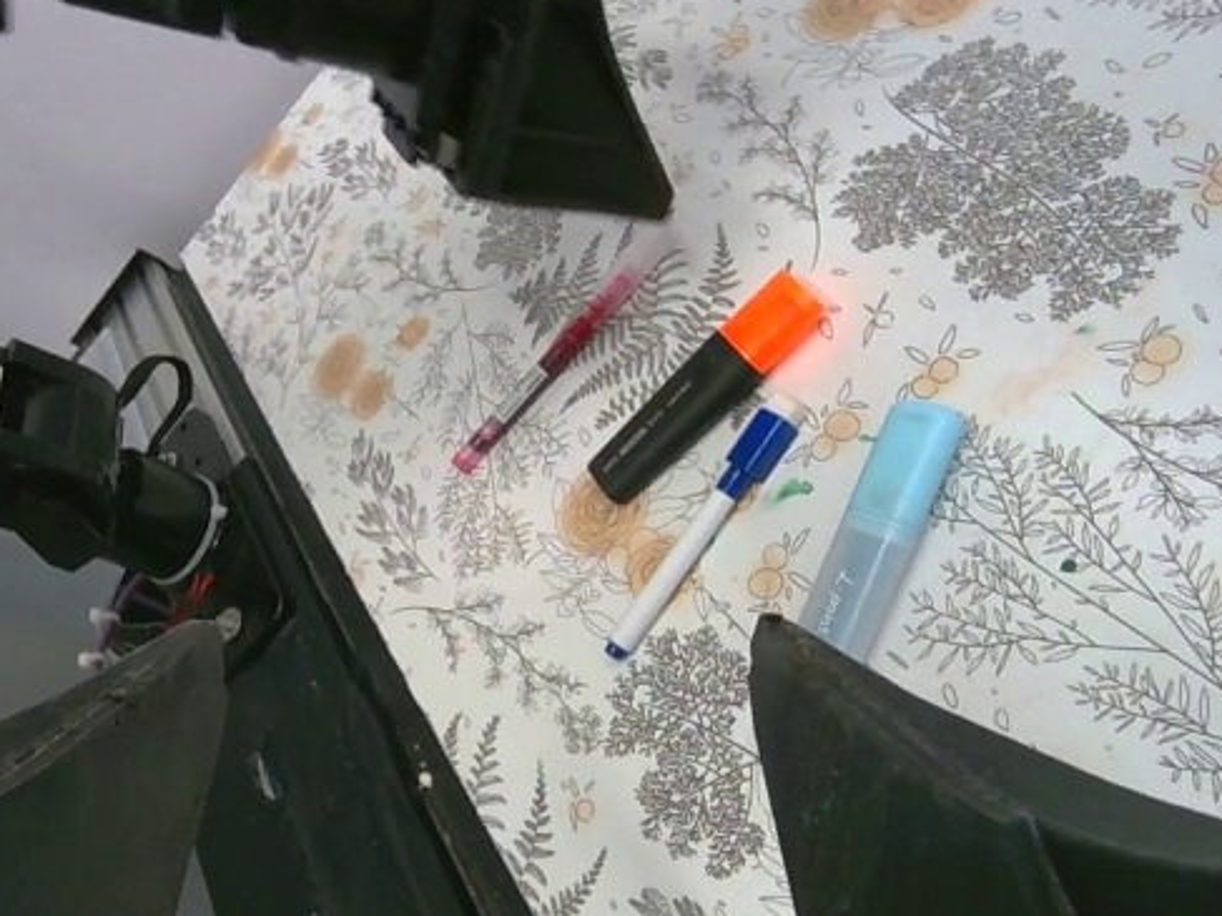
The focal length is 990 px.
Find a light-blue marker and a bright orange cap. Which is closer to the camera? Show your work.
Light-blue marker: pixel (917, 442), depth ≈ 30.1 cm
Bright orange cap: pixel (784, 314), depth ≈ 35.5 cm
Compare the depths: 30.1 < 35.5
Answer: light-blue marker
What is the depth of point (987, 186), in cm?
33.8
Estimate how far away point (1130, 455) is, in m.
0.28
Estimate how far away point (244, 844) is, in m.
0.45
